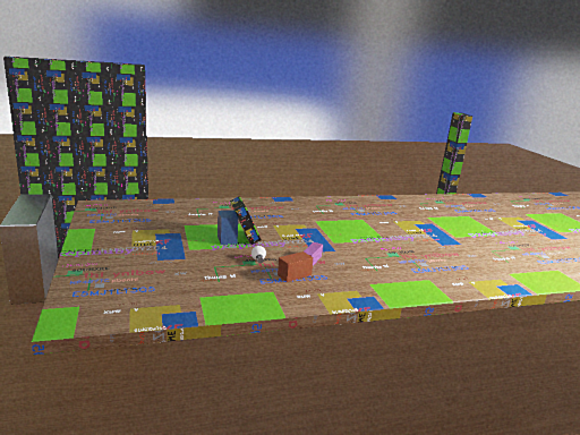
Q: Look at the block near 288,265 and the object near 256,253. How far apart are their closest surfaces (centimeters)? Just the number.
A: 4.8
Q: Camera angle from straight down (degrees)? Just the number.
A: 69
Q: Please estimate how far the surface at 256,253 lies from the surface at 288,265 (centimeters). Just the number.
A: 11.2
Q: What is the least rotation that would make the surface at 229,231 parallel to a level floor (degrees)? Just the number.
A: 90
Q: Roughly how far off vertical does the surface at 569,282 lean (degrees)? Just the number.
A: 90
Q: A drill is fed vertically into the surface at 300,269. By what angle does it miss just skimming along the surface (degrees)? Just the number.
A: 0
